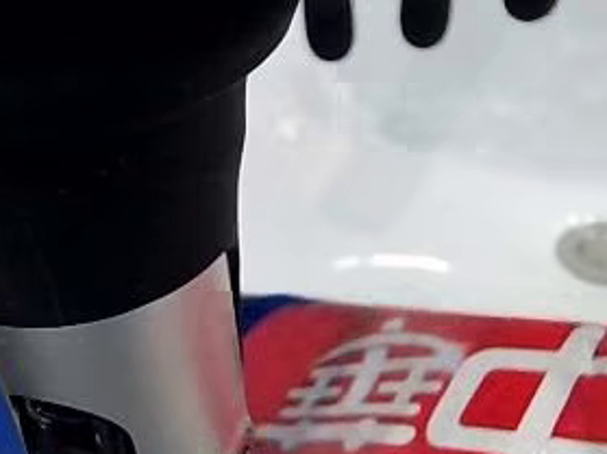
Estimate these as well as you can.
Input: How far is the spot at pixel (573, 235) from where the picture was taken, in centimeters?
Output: Around 34.8 cm.
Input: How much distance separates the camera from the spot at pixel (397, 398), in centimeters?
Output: Depth: 12.0 cm.
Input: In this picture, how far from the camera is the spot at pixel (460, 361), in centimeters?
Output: 12.4 cm, roughly.
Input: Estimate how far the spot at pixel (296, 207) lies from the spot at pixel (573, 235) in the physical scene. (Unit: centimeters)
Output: About 16.0 cm apart.
